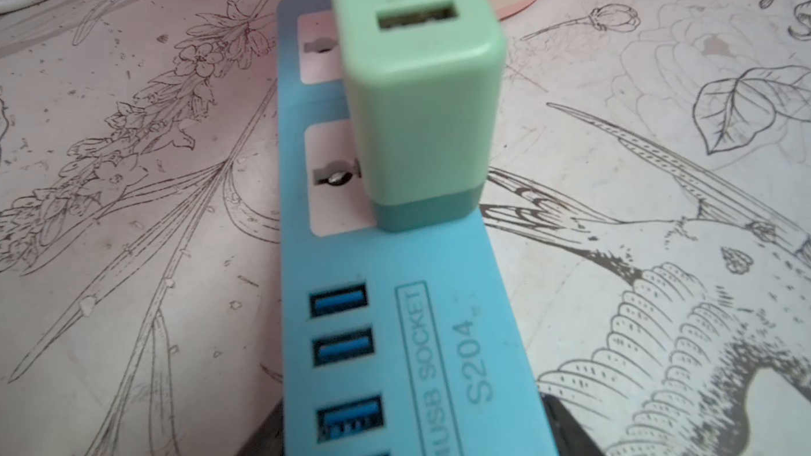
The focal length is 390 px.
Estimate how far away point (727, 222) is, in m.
0.123
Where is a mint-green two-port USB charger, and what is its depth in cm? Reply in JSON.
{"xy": [423, 41], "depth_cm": 5.8}
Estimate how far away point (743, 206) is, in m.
0.126
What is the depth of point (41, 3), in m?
0.194
